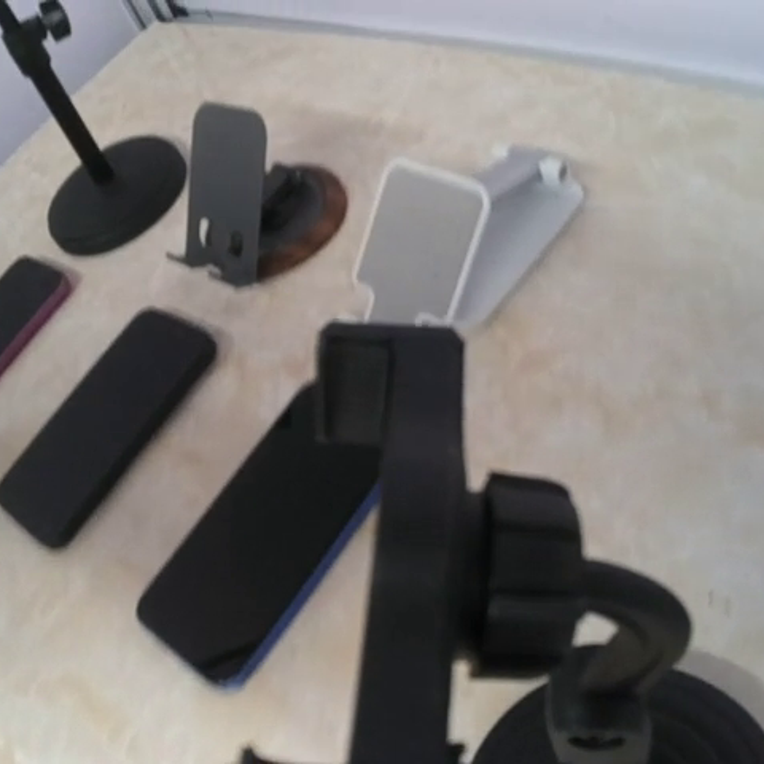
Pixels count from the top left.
Turning the image 90 degrees counterclockwise, in which half would the dark phone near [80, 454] land, top or bottom?
bottom
Which half of the picture would contain the dark phone, left or right, after a flip that keeps the top and bottom edges where they are?
right
Should a rope on the low black phone stand near [257, 222] be pulled rightwards to centre it in the frame?
yes
